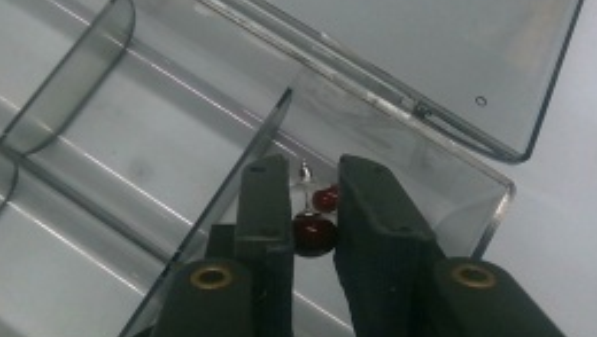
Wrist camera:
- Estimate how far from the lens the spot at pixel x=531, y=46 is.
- 182mm or so.
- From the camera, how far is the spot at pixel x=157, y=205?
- Its depth is about 155mm.
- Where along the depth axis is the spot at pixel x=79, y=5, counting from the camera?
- Estimated at 166mm.
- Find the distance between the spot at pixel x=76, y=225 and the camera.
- The depth is 151mm.
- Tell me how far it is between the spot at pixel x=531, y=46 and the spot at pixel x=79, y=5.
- 159mm or so.
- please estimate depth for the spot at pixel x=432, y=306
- Roughly 69mm.
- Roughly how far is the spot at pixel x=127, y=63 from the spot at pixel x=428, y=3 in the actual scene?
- About 108mm, straight-line.
